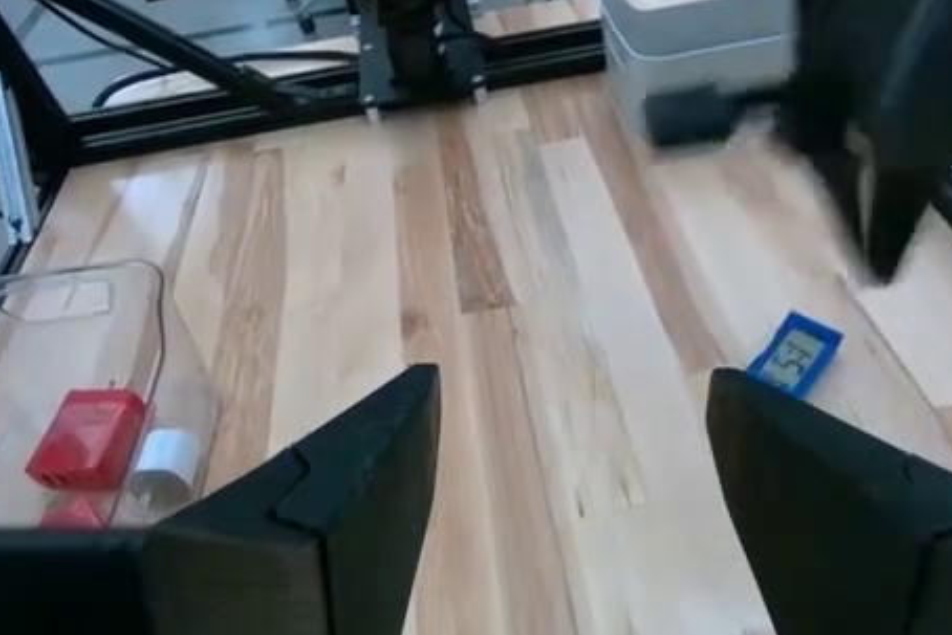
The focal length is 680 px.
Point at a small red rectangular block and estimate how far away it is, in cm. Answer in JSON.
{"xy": [84, 449], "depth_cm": 39.7}
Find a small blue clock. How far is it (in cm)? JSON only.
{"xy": [793, 361], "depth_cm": 41.0}
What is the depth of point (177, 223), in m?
0.589
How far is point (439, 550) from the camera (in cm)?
36.4
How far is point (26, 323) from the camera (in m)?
0.520
